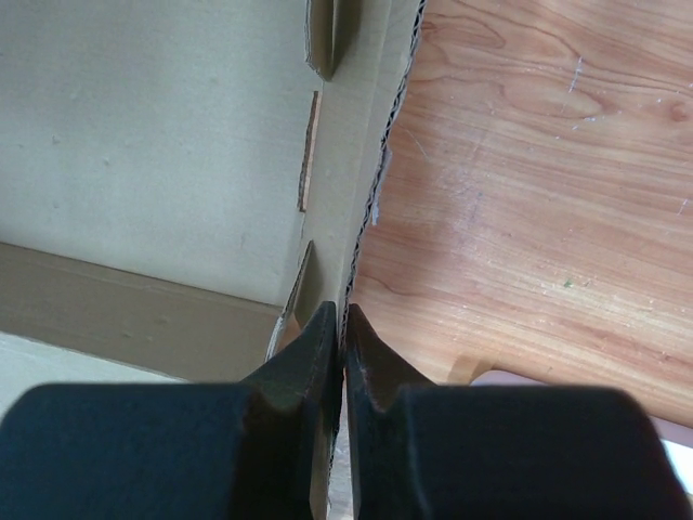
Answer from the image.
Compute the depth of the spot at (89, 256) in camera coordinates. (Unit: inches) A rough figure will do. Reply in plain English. The estimated depth of the spot at (89, 256) from the camera is 10 inches.
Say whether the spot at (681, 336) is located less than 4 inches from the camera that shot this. no
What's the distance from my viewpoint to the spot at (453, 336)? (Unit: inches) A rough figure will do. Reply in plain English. The estimated depth of the spot at (453, 336) from the camera is 9 inches.
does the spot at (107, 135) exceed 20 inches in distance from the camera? no
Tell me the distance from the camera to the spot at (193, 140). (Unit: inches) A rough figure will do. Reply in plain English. As far as I can tell, the spot at (193, 140) is 8 inches from the camera.
